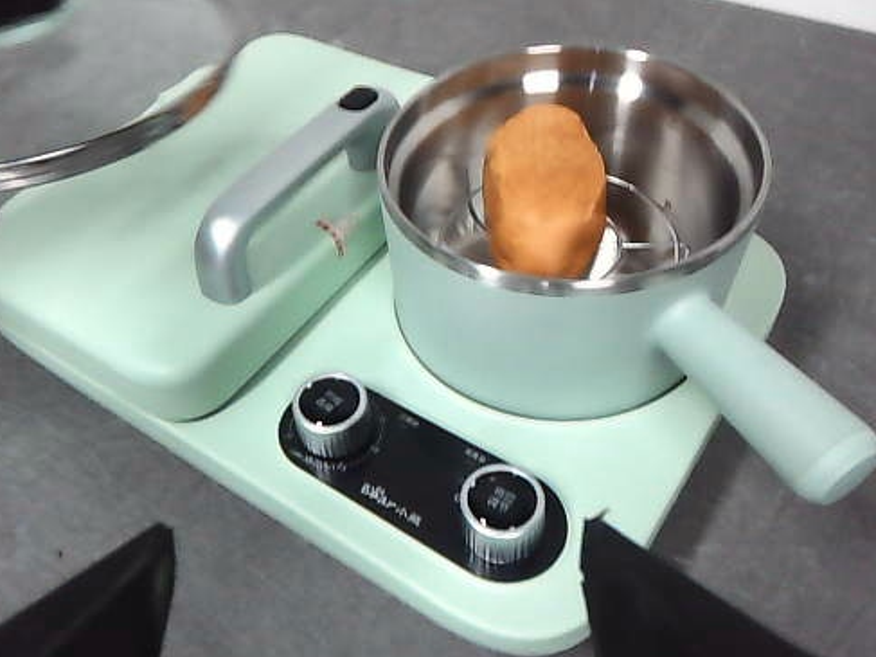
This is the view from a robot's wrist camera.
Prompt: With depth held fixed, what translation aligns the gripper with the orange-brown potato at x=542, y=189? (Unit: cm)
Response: 6.8 centimetres to the right, 1.4 centimetres up.

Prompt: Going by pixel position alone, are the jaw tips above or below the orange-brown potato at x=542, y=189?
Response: Below.

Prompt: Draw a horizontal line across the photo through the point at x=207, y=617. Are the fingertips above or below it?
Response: Above.

